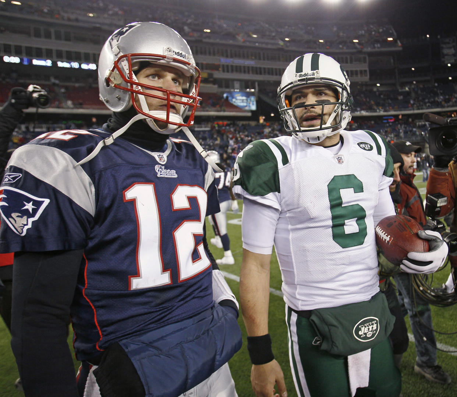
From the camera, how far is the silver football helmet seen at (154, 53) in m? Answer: about 1.21 m
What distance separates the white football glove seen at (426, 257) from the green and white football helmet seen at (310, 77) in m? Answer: about 0.70 m
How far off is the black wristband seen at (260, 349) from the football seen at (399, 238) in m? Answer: about 0.56 m
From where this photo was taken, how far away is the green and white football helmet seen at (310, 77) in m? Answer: about 1.41 m
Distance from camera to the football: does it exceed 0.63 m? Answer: yes
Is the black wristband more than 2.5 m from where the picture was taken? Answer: no
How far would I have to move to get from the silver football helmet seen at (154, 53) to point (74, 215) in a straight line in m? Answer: about 0.54 m
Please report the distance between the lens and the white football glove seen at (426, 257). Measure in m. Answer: about 1.26 m
